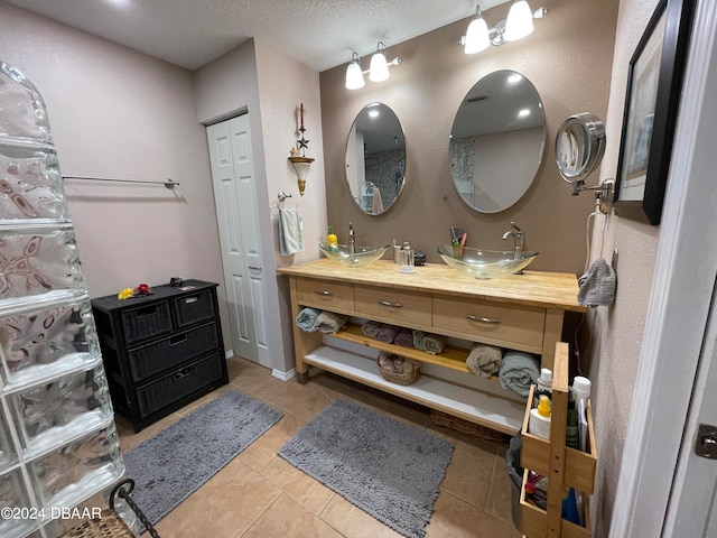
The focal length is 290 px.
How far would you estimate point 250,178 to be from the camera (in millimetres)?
2141

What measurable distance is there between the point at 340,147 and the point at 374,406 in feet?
6.38

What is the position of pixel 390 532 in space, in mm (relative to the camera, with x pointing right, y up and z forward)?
(133, -1101, 1193)

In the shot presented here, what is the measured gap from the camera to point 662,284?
18.8 inches

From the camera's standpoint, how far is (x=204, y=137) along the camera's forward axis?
237 cm

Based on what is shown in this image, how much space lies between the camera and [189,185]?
2305 millimetres

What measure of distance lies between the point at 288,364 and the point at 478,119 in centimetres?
216

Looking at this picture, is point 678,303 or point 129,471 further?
point 129,471

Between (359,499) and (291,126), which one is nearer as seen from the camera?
(359,499)

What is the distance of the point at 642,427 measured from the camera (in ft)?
1.67

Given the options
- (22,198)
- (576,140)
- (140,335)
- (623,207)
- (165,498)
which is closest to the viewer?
(623,207)

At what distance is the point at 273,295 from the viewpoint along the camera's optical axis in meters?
2.16

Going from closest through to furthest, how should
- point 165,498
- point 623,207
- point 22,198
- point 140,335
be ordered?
point 623,207 → point 22,198 → point 165,498 → point 140,335

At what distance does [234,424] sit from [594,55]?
111 inches

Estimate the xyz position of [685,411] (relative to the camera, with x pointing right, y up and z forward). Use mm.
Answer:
(541, -237, 473)

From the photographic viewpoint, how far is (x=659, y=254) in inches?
19.6

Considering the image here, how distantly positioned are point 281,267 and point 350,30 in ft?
5.17

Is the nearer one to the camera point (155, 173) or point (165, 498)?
point (165, 498)

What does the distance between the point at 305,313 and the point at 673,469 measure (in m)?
1.79

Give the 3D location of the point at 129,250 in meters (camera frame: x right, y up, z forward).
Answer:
(-1.61, 0.13, 2.01)

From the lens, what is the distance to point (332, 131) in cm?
229

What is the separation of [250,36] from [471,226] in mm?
1840

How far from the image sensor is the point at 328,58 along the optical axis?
2.07m
